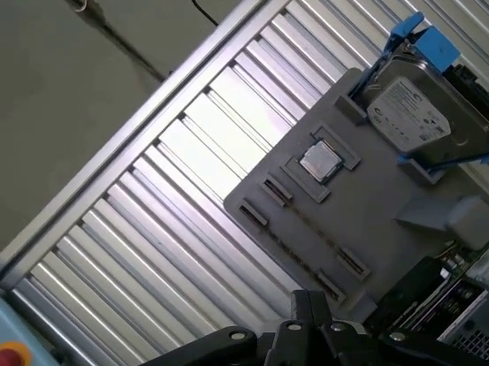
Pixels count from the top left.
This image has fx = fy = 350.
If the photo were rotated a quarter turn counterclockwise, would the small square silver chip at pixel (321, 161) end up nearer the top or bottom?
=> top
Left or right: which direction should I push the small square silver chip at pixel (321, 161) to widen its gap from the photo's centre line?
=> right
